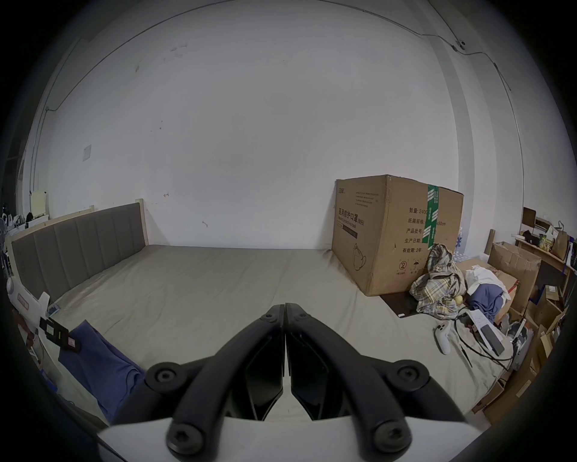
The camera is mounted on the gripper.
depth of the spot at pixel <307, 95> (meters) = 0.940
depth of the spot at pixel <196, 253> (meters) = 1.020
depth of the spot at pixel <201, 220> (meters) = 1.131
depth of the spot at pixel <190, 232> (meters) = 1.147
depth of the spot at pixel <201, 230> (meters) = 1.148
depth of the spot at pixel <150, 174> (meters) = 1.013
